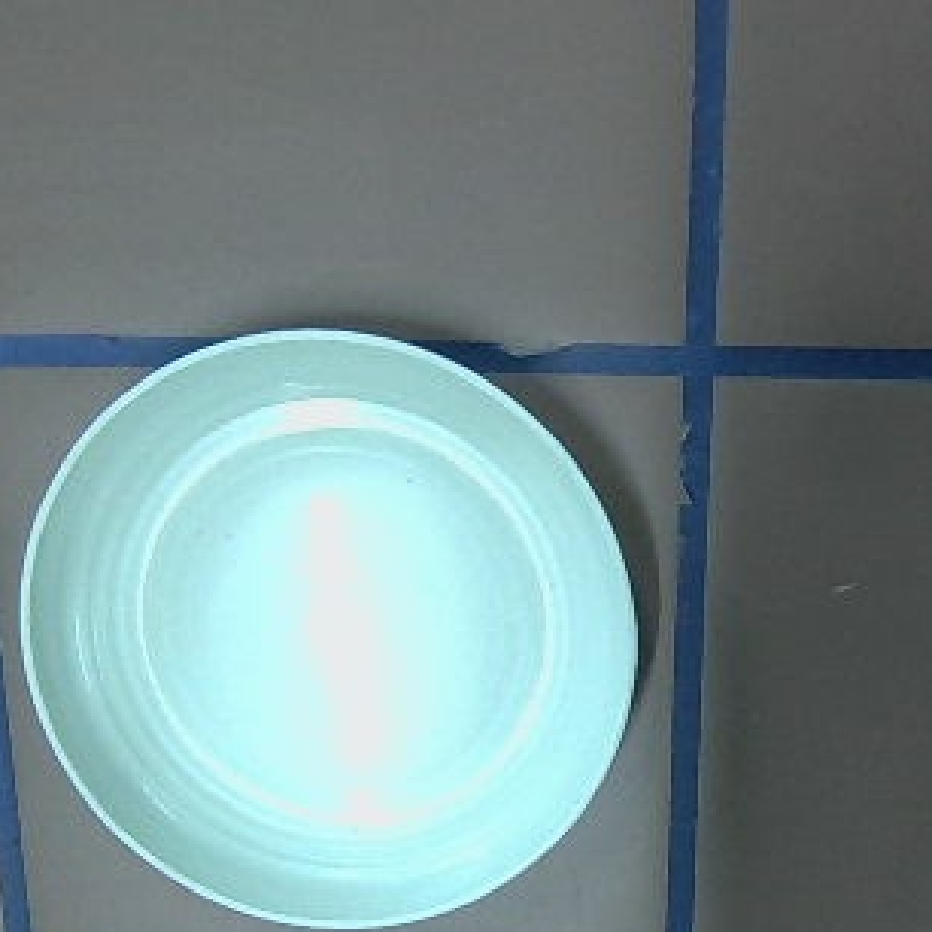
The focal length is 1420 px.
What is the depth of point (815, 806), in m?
0.493
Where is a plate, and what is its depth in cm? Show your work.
Position in the image: (329, 626)
Opposite edges: (22, 631), (636, 631)
Apparent span = 636 - 22 = 614 px
Actual span ≈ 19.8 cm
Depth = focal length · actual span / apparent span = 1420 · 19.8 / 614 = 45.8 cm
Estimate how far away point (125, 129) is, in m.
0.435
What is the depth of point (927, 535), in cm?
46.6
